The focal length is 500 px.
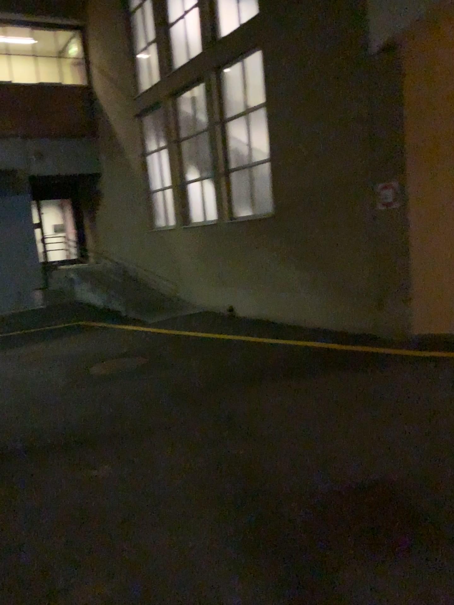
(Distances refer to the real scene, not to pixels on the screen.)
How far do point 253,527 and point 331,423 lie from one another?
4.87 ft

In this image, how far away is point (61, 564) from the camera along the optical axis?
2480mm

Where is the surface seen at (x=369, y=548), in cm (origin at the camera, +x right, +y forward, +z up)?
(68, 238, -120)

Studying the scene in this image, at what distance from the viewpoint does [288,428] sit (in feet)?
12.9

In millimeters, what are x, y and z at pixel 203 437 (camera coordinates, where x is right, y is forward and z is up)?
(-177, 3924, -1110)

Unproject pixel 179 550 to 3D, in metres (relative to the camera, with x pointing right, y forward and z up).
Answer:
(-0.23, 2.49, -1.27)

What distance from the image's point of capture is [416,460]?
3.21 m

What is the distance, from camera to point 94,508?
301cm

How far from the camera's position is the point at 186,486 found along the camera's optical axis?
10.3 feet

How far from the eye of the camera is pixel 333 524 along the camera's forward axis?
260 cm

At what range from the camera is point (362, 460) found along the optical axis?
3.27 m

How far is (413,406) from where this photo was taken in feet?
13.4

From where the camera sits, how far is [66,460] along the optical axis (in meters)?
3.77

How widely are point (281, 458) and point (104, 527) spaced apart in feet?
4.08
